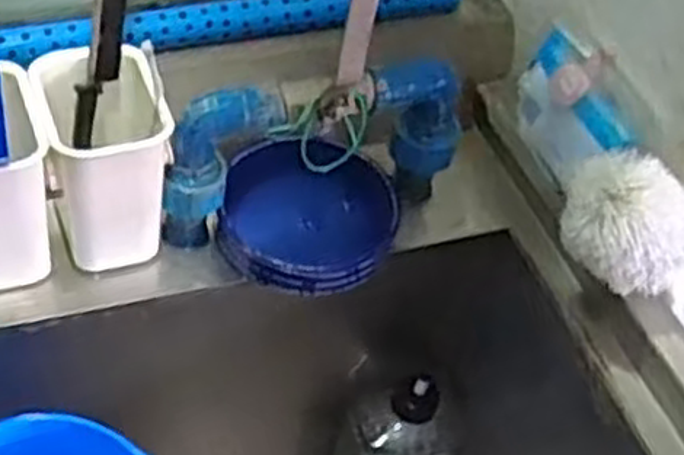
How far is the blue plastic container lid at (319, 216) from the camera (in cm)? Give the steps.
Opposite edges: (216, 220), (400, 220)
Physical size ≈ 12.3 cm
Size in the image = 400 − 216 = 184 px
Focal length ≈ 990 px
Depth = focal length × physical size / size in the image = 990 × 12.3 / 184 = 66.2 cm
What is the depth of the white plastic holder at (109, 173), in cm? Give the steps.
Opposite edges: (86, 48), (130, 268)
Physical size ≈ 14.0 cm
Size in the image = √((130 − 86)² + (268 − 48)²) = 224 px
Depth = focal length × physical size / size in the image = 990 × 14.0 / 224 = 61.9 cm
